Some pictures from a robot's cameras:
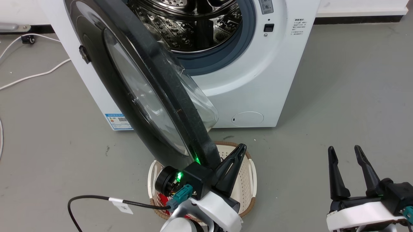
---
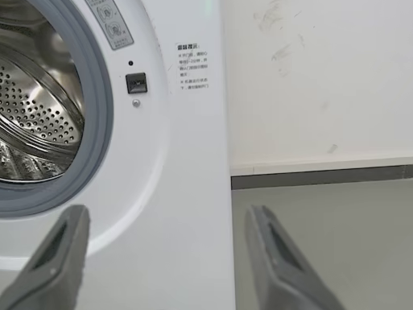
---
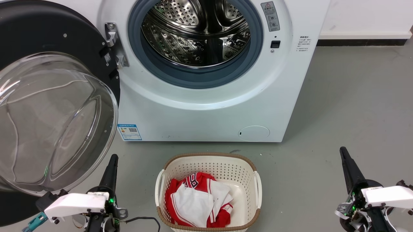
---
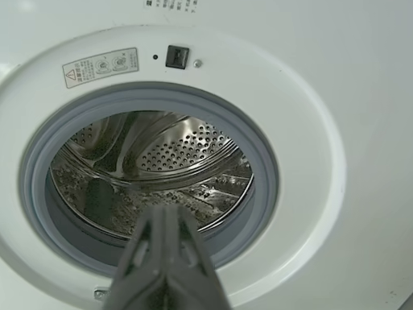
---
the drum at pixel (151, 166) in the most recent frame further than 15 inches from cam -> yes
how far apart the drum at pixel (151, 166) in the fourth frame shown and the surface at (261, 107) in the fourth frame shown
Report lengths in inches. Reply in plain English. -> Estimated: 20.6 inches.
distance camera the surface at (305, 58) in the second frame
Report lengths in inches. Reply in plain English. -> Its depth is about 40.2 inches.
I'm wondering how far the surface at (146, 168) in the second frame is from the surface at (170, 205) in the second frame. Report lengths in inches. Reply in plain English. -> 2.2 inches or so.
